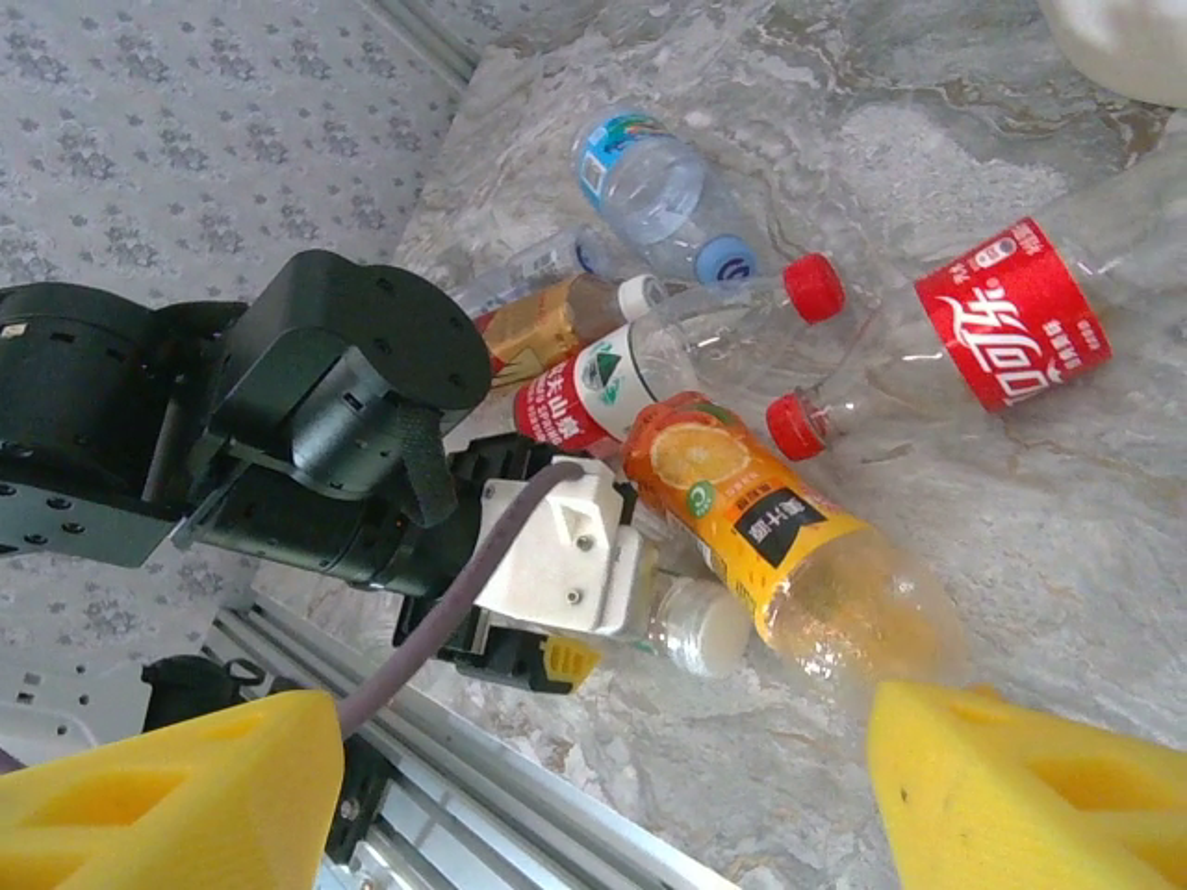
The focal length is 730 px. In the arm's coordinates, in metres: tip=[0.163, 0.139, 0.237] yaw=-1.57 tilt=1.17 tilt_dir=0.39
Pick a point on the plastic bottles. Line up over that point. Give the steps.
Plastic bottles: at (779, 538)
Spot straight below the gripper: (1062, 830)
Error right in the picture: about -0.049 m
Error up in the picture: about 0.098 m
Picture right, in the arm's axes = (cos(yaw), sin(yaw)) = (cos(-1.57), sin(-1.57)) = (0.001, -1.000)
Picture up, in the arm's axes = (-sin(yaw), cos(yaw)) = (1.000, 0.001)
Move = error right * picture right + error up * picture up = -0.049 * (0.001, -1.000) + 0.098 * (1.000, 0.001) = (0.098, 0.049) m
New position = tip + move = (0.163, 0.139) + (0.098, 0.049) = (0.261, 0.188) m
Length of the move = sqrt(0.098^2 + 0.049^2) = 0.110 m
Lined up before the move (within 0.02 m)? 0.110 >= 0.02, so no
